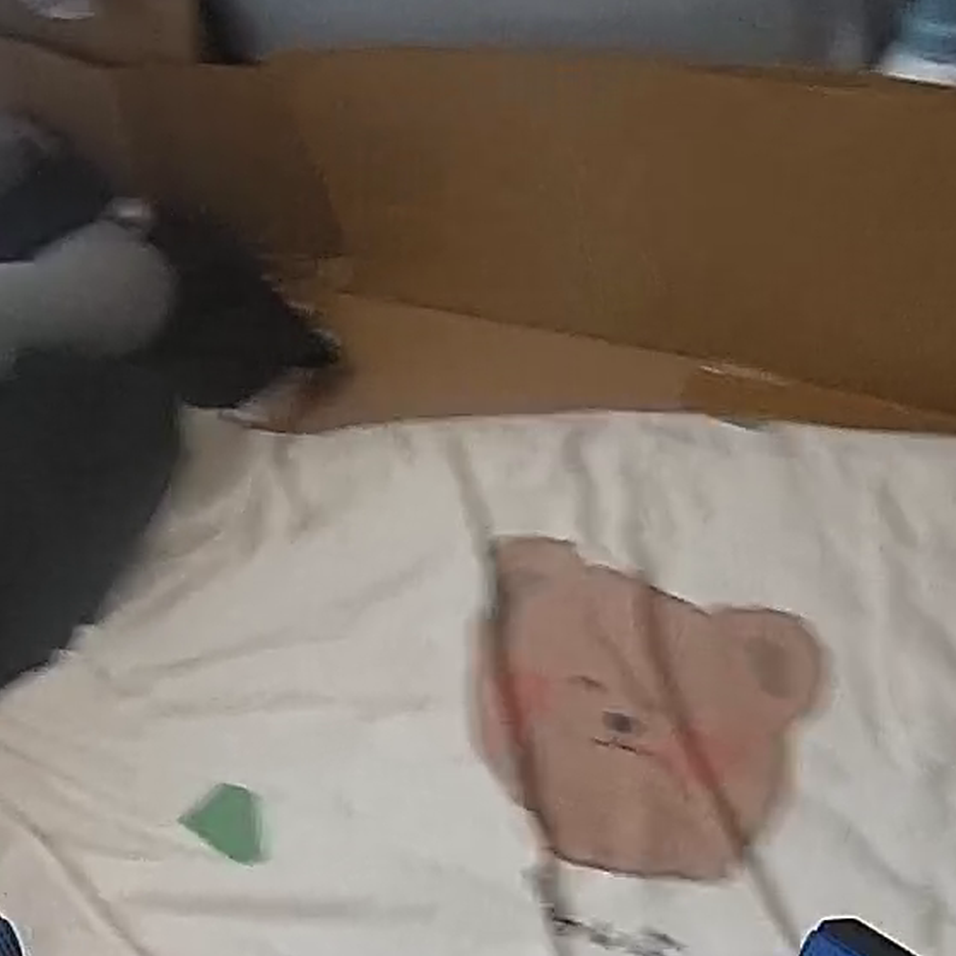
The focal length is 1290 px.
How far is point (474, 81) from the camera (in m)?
0.76
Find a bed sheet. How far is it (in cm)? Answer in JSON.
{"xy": [411, 855], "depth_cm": 65.3}
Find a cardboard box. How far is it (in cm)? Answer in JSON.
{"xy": [515, 230], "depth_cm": 84.9}
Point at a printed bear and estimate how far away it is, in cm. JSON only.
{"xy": [638, 715], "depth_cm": 66.8}
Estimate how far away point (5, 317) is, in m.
0.79
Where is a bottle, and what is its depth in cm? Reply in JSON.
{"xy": [953, 45], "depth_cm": 65.3}
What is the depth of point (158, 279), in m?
0.89
